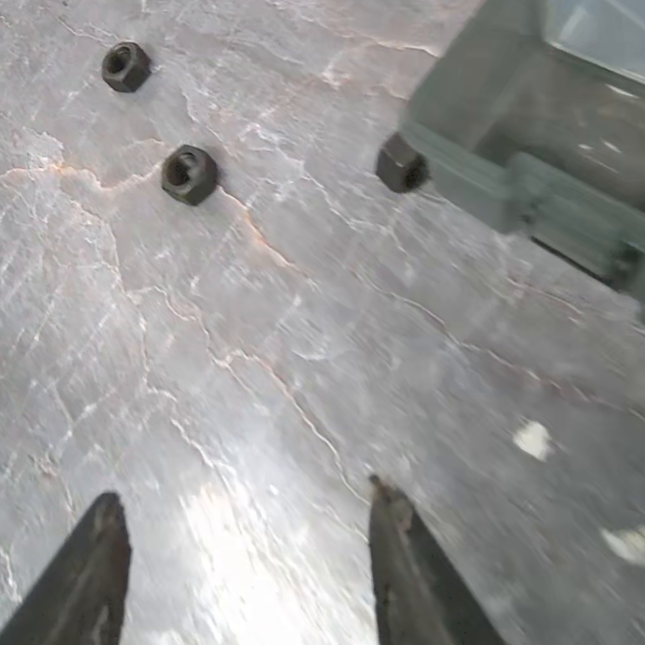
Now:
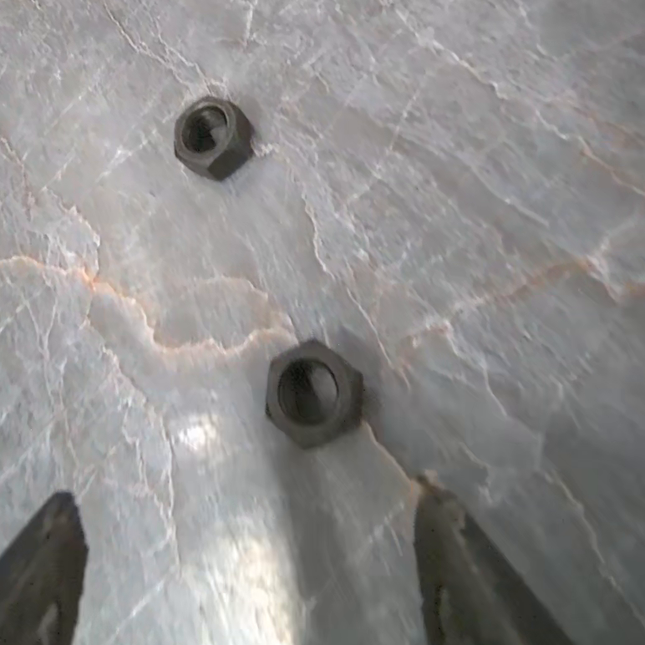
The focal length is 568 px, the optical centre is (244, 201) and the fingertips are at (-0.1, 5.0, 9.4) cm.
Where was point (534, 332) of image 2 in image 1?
[299, 116]
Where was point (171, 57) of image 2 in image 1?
[98, 33]
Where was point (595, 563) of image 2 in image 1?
[327, 207]
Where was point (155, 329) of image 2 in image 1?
[101, 181]
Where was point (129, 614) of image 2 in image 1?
[98, 326]
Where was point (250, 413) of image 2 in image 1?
[158, 203]
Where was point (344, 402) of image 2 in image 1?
[202, 172]
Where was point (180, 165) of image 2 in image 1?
[109, 89]
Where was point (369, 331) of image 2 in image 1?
[218, 141]
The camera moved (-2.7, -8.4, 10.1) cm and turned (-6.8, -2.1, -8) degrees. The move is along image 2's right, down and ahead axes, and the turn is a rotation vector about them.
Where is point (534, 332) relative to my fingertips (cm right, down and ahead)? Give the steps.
In image 1: (299, 116)
Lens distortion: small
Without the rotation = (299, 116) rotated by (6.8, 2.1, 8) degrees = (338, 55)
Shift in y = 55 - 332 = -277 px
Pixels from centre = 55 - 201 = -146 px
Depth = (focal length * move down - pixels from centre * move ahead) / shift = (568 * (-8.4) - (-146) * 10.1) / (-277) = (-4771.2 - (-1474.6)) / (-277) = -3296.6 / (-277) = 11.9 cm
Right of the camera = (x - centre x) * depth / focal length = (534 - 244) * 11.9 / 568 = 6.1 cm
Down from the camera = (y - centre y) * depth / focal length = (332 - 201) * 11.9 / 568 = 2.7 cm
Offset = (right, down, depth) - fingertips = (6.1, 2.7, 11.9) - (-0.1, 5.0, 9.4) = (6.2, -2.3, 2.5) cm
Between the fingers? no
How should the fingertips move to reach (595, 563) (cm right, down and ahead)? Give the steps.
In image 1: (327, 207)
Lens distortion: small
Without the rotation = (327, 207) rotated by (6.8, 2.1, 8) degrees = (352, 153)
Shift in y = 153 - 563 = -410 px
Pixels from centre = 153 - 201 = -48 px
Depth = (focal length * move down - pixels from centre * move ahead) / shift = (568 * (-8.4) - (-48) * 10.1) / (-410) = (-4771.2 - (-484.8)) / (-410) = -4286.4 / (-410) = 10.5 cm
Right of the camera: about 6.5 cm
Down from the camera: about 6.3 cm
Offset = (right, down, depth) - fingertips = (6.5, 6.3, 10.5) - (-0.1, 5.0, 9.4) = (6.6, 1.3, 1.1) cm
Between the fingers? no
